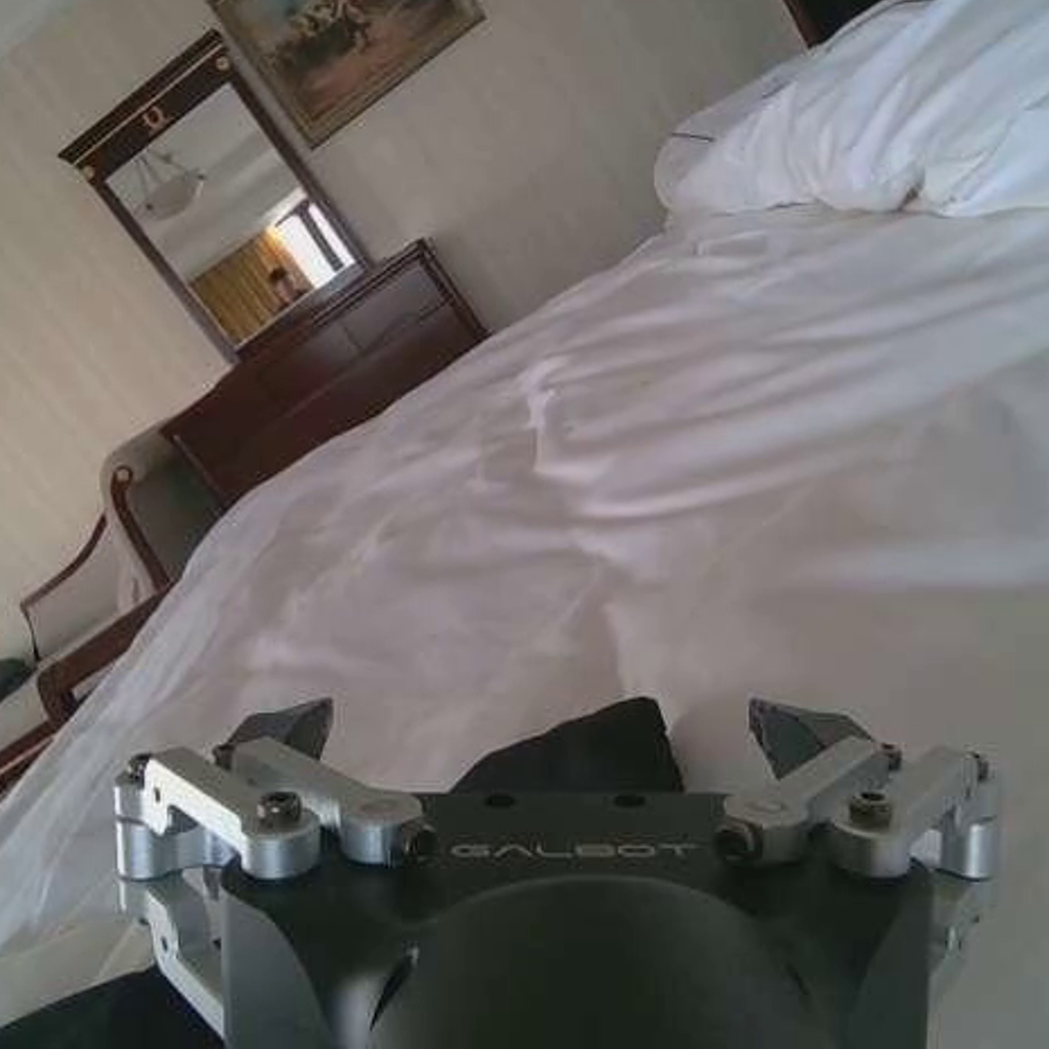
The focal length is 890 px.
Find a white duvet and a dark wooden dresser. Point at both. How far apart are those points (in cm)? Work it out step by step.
White duvet: at (883, 468), depth ~ 37.7 cm
Dark wooden dresser: at (325, 371), depth ~ 313.2 cm
Difference in the image plane ~ 92.4 cm
Depth difference = 313.2 - 37.7 = 275.5 cm
Straight-line distance = sqrt(difference in the image plane**2 + depth difference**2) = sqrt(92.4**2 + 275.5**2) = 290.6 cm
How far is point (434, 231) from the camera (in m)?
3.43
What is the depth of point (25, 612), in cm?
377.4
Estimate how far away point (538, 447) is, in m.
0.75
